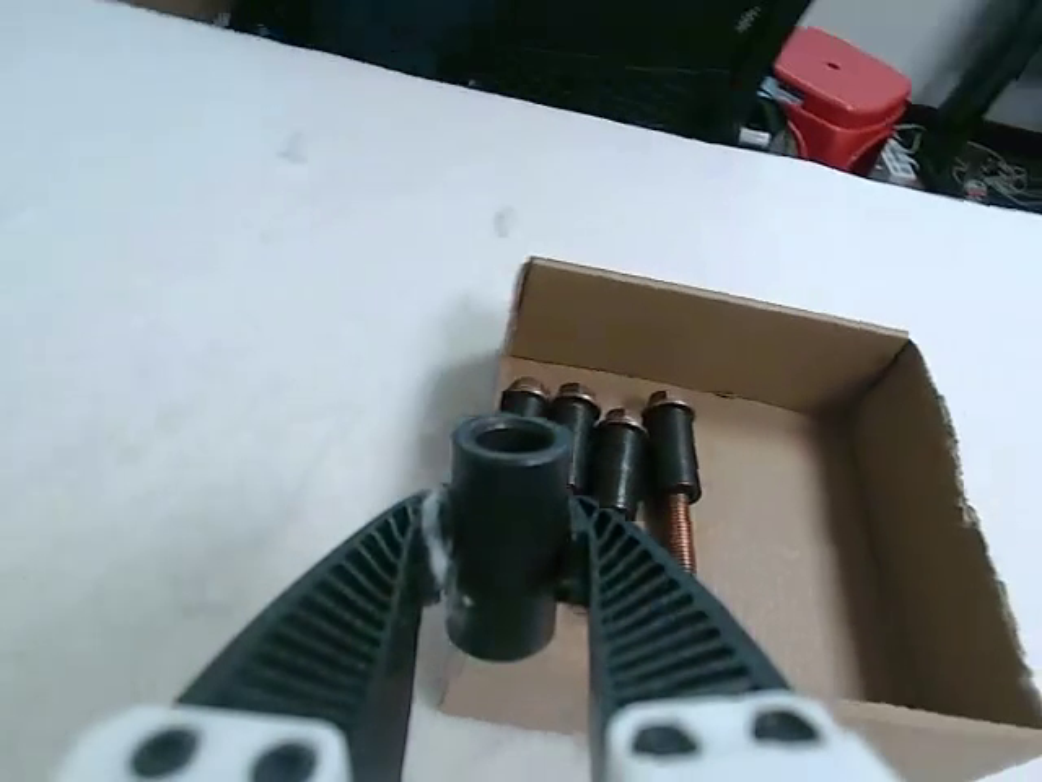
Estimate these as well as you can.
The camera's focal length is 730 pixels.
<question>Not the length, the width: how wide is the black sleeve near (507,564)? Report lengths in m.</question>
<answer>Around 0.022 metres across.</answer>
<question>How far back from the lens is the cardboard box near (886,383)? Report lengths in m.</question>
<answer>0.299 metres from the camera.</answer>
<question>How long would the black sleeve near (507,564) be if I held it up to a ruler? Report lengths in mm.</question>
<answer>Roughly 43 millimetres.</answer>
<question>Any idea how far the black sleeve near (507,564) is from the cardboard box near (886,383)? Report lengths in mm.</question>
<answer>Roughly 234 millimetres.</answer>
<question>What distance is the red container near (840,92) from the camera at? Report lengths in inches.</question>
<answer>Roughly 52.0 inches.</answer>
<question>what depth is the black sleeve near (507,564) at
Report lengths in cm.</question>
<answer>Its depth is about 12.0 centimetres.</answer>
